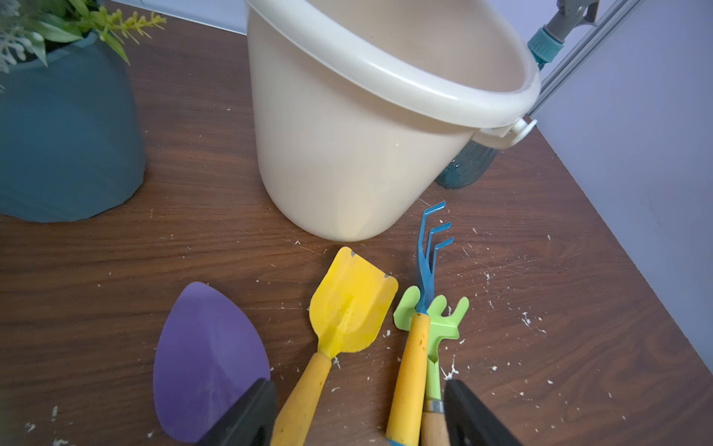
Q: Using the camera's axis convention (x right, y down, z forward), give the vector in m that goes from the gripper's fingertips to the purple pointed trowel.
A: -0.109, 0.032, 0.093
